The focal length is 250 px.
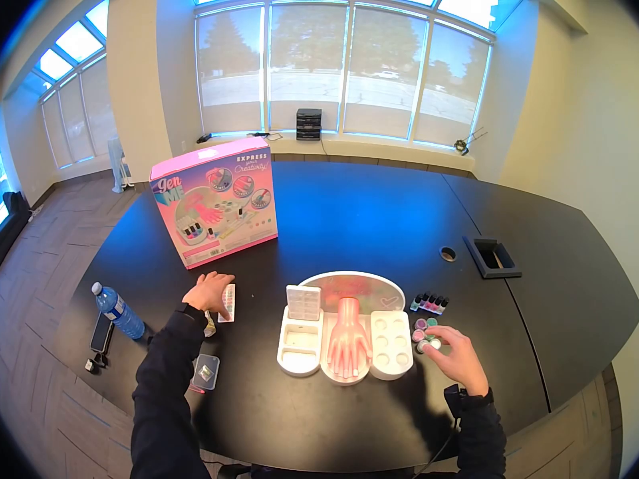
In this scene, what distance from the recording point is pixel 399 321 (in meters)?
0.521

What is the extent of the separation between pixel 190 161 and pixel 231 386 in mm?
513

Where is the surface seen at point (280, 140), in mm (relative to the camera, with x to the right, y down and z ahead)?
(-421, -1041, 2438)

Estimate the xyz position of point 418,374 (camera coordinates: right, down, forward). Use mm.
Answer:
(224, 309, 469)

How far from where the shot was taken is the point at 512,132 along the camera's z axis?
5.716ft

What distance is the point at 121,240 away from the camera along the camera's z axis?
2.479 feet

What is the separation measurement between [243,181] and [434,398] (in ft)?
2.282

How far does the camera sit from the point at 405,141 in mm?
2667

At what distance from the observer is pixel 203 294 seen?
447 mm

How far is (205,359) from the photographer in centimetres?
46.7

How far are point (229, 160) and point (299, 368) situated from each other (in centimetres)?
49.0

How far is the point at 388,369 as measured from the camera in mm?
438

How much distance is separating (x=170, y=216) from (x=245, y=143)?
25.9 centimetres

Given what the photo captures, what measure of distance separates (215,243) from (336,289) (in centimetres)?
35.8

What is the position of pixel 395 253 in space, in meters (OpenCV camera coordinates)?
(0.254, 0.046, 0.795)

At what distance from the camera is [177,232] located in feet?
1.867

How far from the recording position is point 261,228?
2.315 feet

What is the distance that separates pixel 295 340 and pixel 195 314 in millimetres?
228
